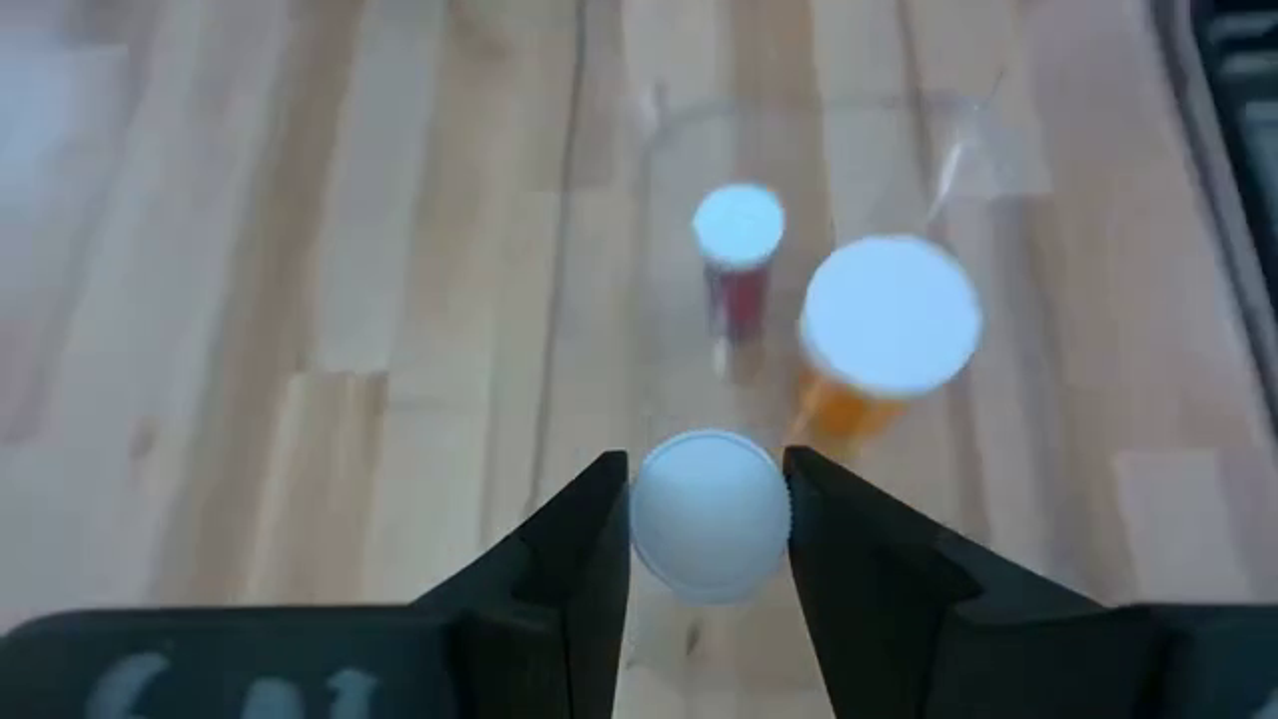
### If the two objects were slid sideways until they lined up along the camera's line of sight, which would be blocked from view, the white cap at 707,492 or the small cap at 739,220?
the small cap

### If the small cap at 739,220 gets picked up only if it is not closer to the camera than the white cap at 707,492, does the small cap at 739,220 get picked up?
yes

